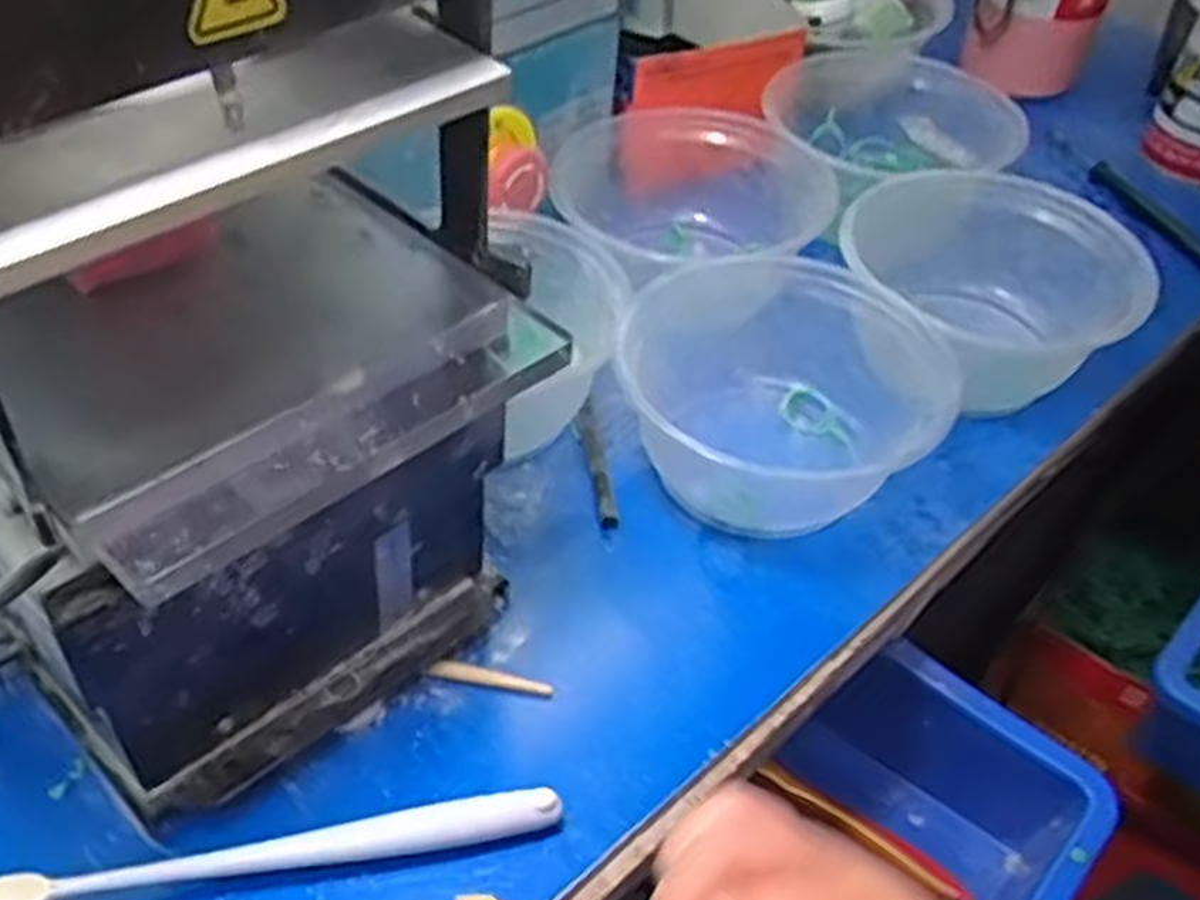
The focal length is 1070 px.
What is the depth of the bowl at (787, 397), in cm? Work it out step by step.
Opposite edges: (616, 373), (961, 375)
Real span ~ 14.7 cm
Apparent span = sqrt((961 - 616)**2 + (375 - 373)**2) = 345 px
Distance from the camera = focal length * real span / apparent span = 1070 * 14.7 / 345 = 45.6 cm
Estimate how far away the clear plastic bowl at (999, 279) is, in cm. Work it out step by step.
Opposite edges: (889, 178), (1054, 390)
Real span ~ 12.6 cm
Apparent span = sqrt((1054 - 889)**2 + (390 - 178)**2) = 269 px
Distance from the camera = focal length * real span / apparent span = 1070 * 12.6 / 269 = 50.1 cm
